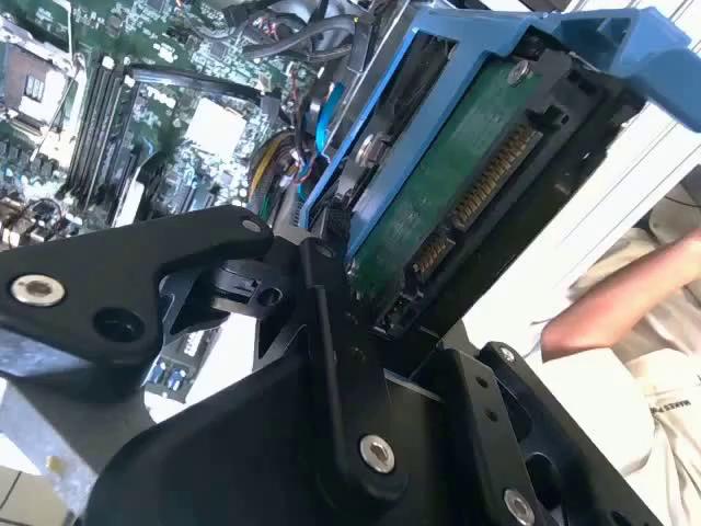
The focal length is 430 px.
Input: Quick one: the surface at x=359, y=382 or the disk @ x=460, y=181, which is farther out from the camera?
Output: the disk @ x=460, y=181
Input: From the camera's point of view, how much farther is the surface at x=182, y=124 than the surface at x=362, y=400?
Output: 0.337m
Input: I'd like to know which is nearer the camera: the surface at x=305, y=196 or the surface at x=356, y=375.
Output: the surface at x=356, y=375
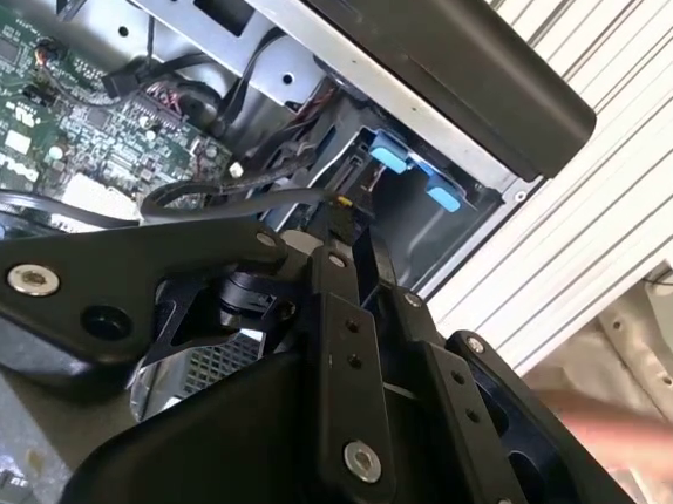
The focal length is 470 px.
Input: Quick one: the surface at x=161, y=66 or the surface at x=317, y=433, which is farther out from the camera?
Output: the surface at x=161, y=66
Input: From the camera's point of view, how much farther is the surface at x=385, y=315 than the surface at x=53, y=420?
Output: 0.060m
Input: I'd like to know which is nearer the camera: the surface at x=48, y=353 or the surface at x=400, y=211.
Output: the surface at x=48, y=353
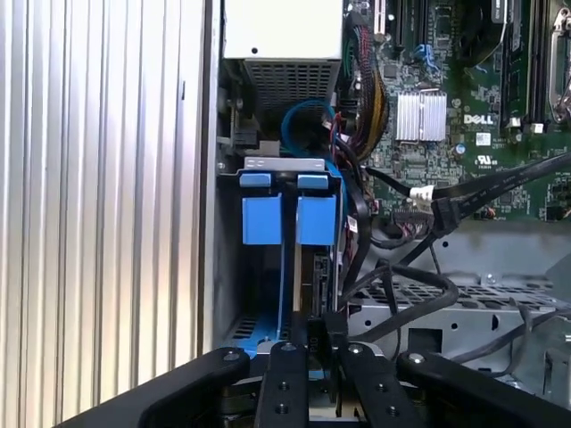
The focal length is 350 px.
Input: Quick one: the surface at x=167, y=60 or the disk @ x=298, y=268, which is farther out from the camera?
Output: the surface at x=167, y=60
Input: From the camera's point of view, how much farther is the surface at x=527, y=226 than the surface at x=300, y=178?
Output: 0.143m
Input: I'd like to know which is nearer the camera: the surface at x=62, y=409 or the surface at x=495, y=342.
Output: the surface at x=495, y=342
